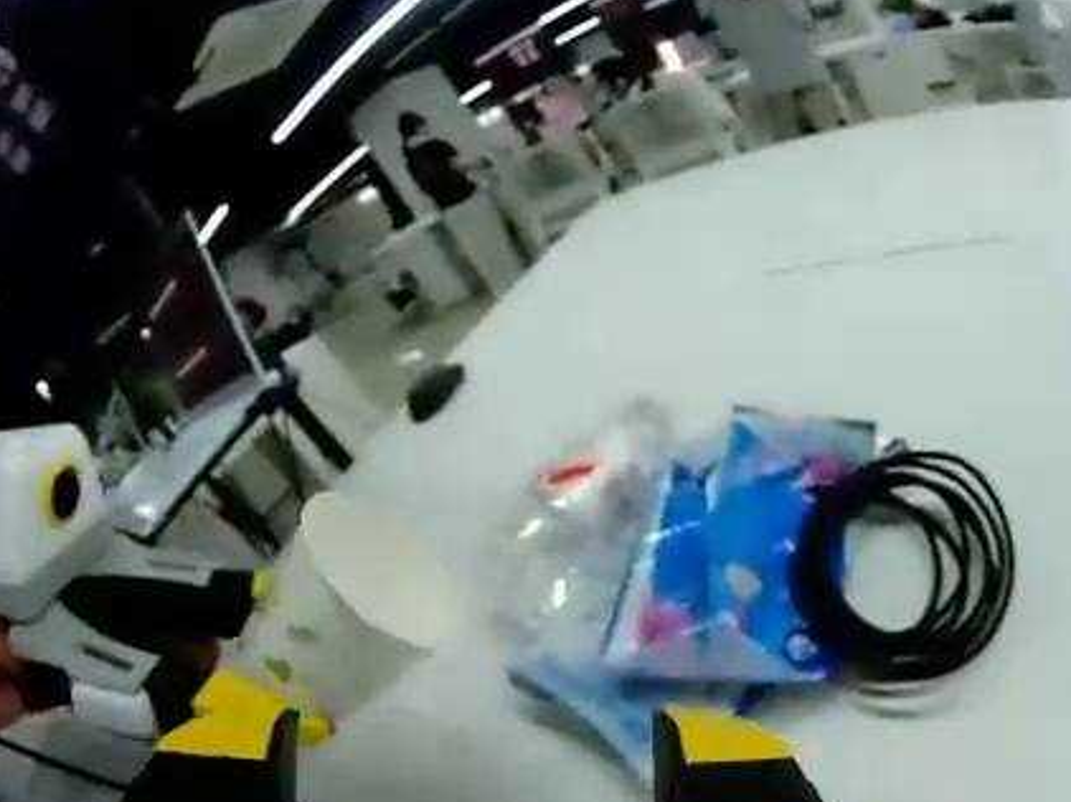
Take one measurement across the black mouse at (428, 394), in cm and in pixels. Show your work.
Real span ≈ 8.6 cm
Edges: (409, 413), (458, 365)
Apparent span = √((458 − 409)² + (413 − 365)²) = 69 px
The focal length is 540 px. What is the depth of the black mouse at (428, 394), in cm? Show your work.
Depth = focal length × real span / apparent span = 540 × 8.6 / 69 = 67.3 cm
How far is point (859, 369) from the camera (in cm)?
28.7
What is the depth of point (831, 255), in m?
0.404
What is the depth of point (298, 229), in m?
4.785
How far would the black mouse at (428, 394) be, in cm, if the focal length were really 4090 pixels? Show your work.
Depth = focal length × real span / apparent span = 4090 × 8.6 / 69 = 509.8 cm
